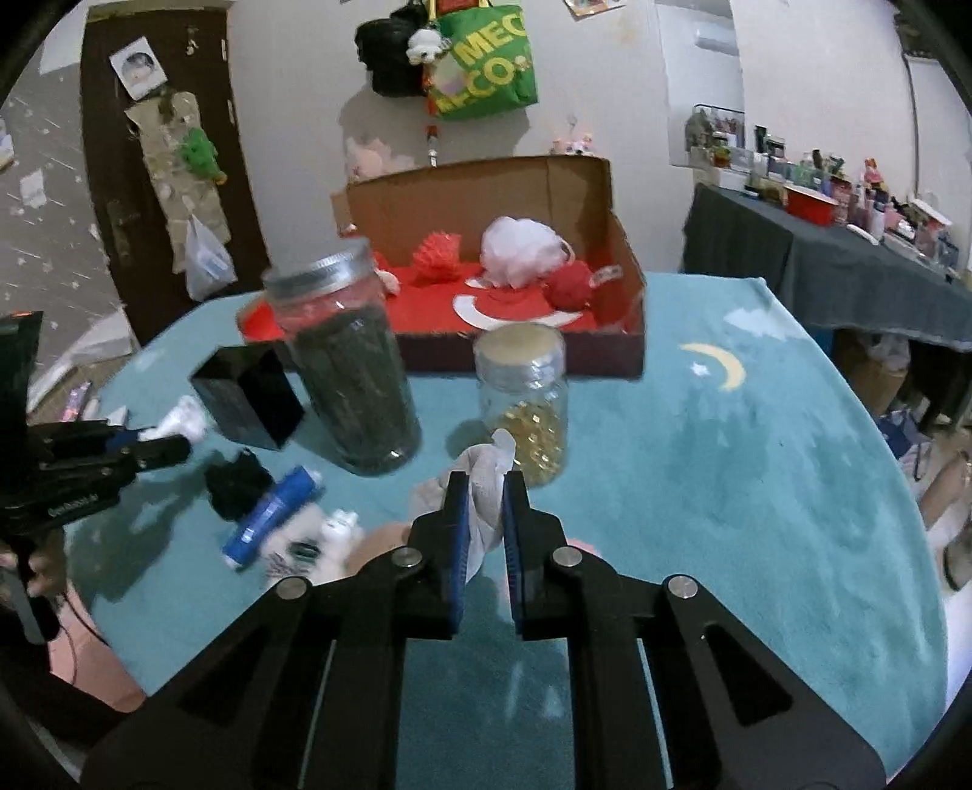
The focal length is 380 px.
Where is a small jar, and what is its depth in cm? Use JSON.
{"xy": [517, 358], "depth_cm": 15.5}
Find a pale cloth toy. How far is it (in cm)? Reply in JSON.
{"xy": [521, 251], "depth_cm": 37.0}
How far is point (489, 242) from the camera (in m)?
0.389
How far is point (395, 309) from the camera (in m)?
0.390
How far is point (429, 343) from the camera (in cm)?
26.0
